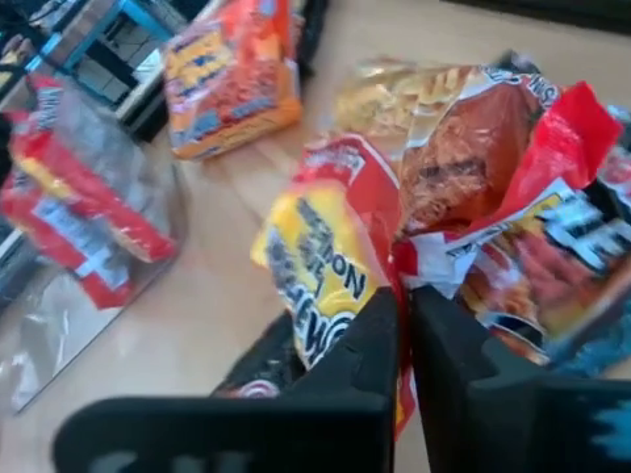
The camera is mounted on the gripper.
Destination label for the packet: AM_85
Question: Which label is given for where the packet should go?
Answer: The packet should go to AM_85.

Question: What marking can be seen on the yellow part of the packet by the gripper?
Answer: It has dark printed lettering on it.

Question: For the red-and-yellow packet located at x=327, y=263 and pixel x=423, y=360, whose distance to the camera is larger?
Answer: The red-and-yellow packet located at x=327, y=263.

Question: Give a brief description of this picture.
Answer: A dark gripper reaches toward a pile of colorful, shiny food packets on a light tan surface, with more packets and a clear plastic bag off to the left.

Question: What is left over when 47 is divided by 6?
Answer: A remainder of 5

